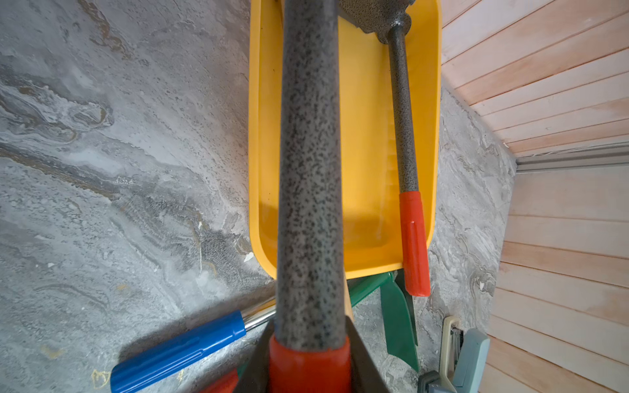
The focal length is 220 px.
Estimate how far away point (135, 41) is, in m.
0.198
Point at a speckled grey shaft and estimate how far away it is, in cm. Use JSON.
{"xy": [403, 115], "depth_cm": 27.2}
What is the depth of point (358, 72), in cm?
30.5
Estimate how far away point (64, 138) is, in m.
0.178
